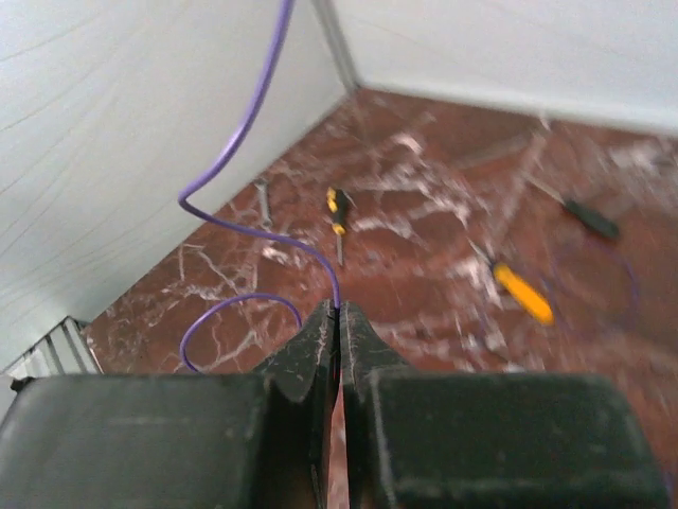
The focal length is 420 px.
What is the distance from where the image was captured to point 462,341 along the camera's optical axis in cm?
43.1

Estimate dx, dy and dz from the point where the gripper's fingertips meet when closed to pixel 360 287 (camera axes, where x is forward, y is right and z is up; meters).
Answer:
(0.376, 0.029, -0.020)

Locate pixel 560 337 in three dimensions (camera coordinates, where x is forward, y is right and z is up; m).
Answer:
(0.398, 0.211, -0.077)

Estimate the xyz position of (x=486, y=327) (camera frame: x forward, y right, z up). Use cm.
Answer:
(43.2, 15.1, -7.2)

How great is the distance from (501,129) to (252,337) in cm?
46.9

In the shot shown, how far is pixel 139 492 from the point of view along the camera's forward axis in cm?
2.8

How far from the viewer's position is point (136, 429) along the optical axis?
1.22 inches

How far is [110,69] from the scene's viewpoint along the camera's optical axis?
61.4cm

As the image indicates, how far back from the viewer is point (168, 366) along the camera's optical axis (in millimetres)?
556

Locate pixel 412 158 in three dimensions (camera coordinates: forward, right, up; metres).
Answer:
(0.652, 0.111, 0.156)

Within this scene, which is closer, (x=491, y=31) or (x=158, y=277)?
(x=491, y=31)

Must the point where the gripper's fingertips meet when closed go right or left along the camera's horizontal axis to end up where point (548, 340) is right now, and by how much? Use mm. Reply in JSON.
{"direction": "right", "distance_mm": 206}

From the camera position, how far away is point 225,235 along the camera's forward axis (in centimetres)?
69.9

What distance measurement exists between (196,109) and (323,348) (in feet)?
2.389

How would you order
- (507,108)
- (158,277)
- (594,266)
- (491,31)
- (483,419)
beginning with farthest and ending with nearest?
(158,277), (507,108), (491,31), (594,266), (483,419)

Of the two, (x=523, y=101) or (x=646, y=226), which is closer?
(x=646, y=226)

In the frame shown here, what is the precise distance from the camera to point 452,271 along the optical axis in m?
0.491

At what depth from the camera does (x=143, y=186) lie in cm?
71.0

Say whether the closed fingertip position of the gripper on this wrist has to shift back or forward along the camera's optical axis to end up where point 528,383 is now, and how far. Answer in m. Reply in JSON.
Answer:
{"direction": "back", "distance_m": 0.116}

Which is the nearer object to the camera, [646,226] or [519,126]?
[646,226]

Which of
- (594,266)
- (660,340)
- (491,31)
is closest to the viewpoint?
(660,340)

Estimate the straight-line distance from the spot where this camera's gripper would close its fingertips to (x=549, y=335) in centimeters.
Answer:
33.4

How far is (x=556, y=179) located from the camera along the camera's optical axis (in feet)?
1.715

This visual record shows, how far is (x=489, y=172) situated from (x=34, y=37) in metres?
0.636

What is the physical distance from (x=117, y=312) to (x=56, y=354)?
0.370 ft

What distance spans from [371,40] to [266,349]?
615 millimetres

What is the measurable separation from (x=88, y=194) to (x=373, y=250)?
467mm
